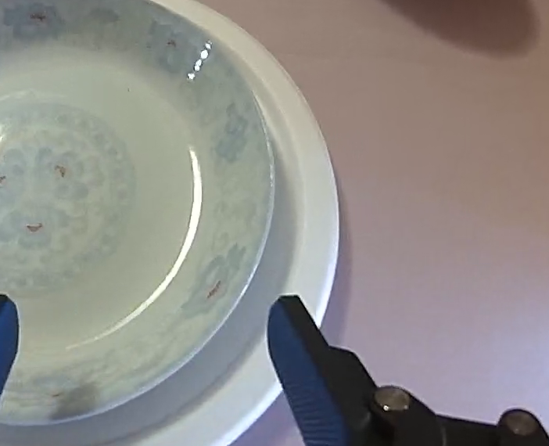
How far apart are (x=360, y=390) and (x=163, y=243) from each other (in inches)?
4.03

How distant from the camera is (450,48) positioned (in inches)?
9.85

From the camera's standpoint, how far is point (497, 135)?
0.233 m

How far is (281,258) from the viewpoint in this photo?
6.59 inches

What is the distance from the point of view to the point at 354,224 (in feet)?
0.646

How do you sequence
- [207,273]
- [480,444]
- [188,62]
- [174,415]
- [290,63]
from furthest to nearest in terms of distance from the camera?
[290,63] → [188,62] → [207,273] → [174,415] → [480,444]

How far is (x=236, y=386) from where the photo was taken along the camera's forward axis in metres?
0.146

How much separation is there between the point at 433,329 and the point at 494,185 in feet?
0.265

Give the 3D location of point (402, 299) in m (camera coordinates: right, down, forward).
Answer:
(0.053, 0.031, 0.190)

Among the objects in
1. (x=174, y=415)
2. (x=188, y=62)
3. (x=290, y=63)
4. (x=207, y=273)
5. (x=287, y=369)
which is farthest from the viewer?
(x=290, y=63)

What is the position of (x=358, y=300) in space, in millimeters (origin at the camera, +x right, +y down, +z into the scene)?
(34, 30, 186)

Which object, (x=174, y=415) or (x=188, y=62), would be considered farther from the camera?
(x=188, y=62)

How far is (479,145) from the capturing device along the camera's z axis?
0.228 meters

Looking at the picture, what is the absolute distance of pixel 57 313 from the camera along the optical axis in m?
0.155

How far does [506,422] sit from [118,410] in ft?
0.354

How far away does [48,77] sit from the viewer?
188 mm

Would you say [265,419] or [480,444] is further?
[265,419]

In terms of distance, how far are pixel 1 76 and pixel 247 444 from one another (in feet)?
0.614

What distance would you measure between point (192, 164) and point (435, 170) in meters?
0.113

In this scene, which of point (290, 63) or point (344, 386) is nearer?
point (344, 386)

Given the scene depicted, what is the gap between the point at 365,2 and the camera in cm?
25.0

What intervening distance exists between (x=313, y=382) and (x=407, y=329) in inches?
4.12

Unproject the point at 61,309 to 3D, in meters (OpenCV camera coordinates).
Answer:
(-0.074, 0.032, 0.157)
